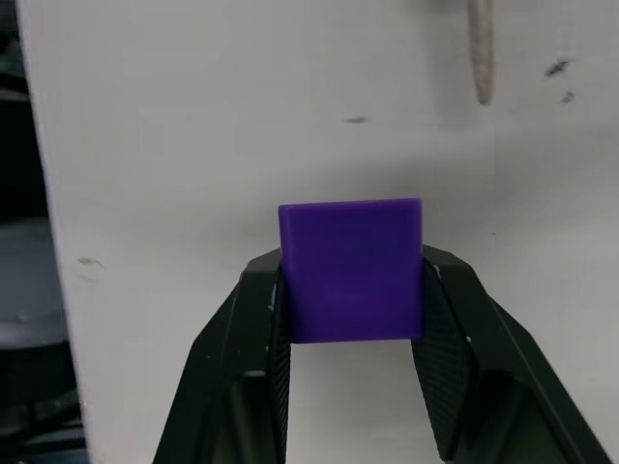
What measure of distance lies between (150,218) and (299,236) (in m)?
0.064

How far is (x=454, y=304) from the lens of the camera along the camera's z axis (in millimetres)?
68

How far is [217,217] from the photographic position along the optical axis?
4.60 inches

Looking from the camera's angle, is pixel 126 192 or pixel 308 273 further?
pixel 126 192

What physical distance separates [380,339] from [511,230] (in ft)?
0.200

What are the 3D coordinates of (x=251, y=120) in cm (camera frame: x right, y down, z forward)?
(-1.8, -3.4, 11.8)

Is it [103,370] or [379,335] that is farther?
[103,370]

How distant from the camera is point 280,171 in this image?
4.59 inches

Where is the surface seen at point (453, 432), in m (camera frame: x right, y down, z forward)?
(0.025, 0.036, 0.066)

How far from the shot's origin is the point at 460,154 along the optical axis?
11.3 cm

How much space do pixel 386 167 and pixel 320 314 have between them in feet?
0.185

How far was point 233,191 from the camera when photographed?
11.7cm

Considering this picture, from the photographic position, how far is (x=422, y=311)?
79 millimetres

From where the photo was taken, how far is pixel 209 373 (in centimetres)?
6.0

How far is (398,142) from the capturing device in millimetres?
115

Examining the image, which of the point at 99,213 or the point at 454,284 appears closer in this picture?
the point at 454,284

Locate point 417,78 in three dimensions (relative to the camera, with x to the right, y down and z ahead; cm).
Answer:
(3.3, -4.6, 11.4)

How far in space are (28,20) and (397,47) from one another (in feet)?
0.395

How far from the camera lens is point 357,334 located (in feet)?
0.253

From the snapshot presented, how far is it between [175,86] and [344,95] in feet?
0.177

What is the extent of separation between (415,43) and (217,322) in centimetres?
10.0
